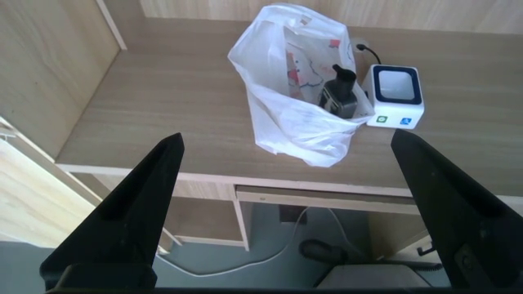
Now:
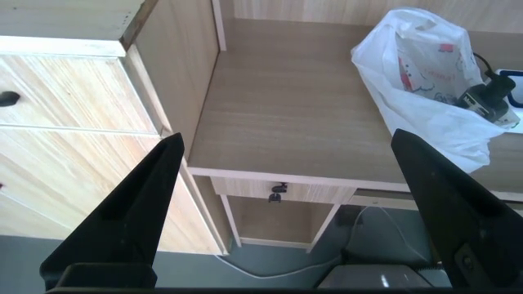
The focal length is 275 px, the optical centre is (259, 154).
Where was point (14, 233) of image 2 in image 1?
out of view
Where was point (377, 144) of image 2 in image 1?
[249, 140]
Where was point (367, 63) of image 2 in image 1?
[245, 59]
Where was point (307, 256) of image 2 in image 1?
[247, 253]
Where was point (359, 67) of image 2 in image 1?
[233, 63]
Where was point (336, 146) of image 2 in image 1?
[206, 142]
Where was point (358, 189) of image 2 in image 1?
[237, 186]
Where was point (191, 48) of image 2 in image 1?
[53, 47]
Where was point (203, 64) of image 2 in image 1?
[84, 63]
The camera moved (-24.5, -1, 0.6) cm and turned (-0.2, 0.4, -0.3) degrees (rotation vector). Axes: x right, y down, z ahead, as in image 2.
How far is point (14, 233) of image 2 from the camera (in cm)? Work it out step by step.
In image 1: out of view, so can't triangulate
Depth by eye: about 108.6 cm
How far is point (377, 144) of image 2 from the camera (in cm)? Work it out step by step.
In image 1: (249, 140)
Lens distortion: small
Without the rotation = (249, 140) rotated by (0.2, -0.4, 0.3) degrees = (247, 139)
Disparity in x = 247 - 377 = -130 px
Pixels from centre = 247 - 259 = -12 px
Depth = (focal length * move right - pixels from centre * move ahead) / disparity = (275 * (-24.5) - (-12) * 0.6) / (-130) = (-6737.5 - (-7.2)) / (-130) = -6730.3 / (-130) = 51.8 cm
